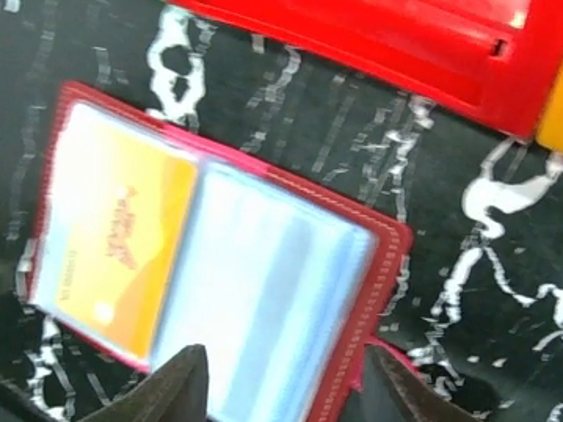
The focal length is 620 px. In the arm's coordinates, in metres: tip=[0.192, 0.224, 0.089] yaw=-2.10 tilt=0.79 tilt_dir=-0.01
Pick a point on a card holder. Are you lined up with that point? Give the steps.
Card holder: at (179, 242)
Where the gripper would land if lowered vertically: (376, 302)
Offset right in the image ≈ -0.077 m
Offset up in the image ≈ 0.016 m
Image right, in the arm's axes = (cos(yaw), sin(yaw)) = (cos(-2.10), sin(-2.10)) = (-0.505, -0.863)
Image up, in the arm's axes = (-sin(yaw), cos(yaw)) = (0.863, -0.505)
Move = offset right × image right + offset up × image up = -0.077 × (-0.505, -0.863) + 0.016 × (0.863, -0.505) = (0.053, 0.058) m
Target = tip + move = (0.192, 0.224) + (0.053, 0.058) = (0.245, 0.282) m
Length of the move = √(0.053² + 0.058²) = 0.079 m
Lined up (within 0.02 m)? 0.079 ≥ 0.02, so no
